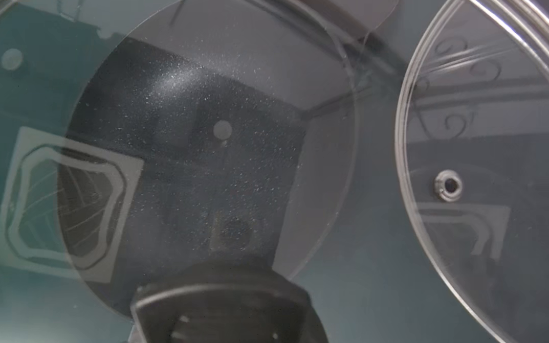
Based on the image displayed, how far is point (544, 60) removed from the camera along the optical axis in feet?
0.468

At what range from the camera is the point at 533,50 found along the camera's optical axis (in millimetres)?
143

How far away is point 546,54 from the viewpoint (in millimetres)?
142

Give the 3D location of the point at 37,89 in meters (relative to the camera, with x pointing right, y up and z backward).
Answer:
(-0.428, 0.139, -0.576)

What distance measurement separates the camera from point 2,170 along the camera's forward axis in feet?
1.768

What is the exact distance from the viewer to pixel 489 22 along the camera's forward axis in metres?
0.159

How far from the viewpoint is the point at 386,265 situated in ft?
1.050

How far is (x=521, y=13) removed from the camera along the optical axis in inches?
5.54

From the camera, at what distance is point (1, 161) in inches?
21.53

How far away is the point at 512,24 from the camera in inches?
5.65
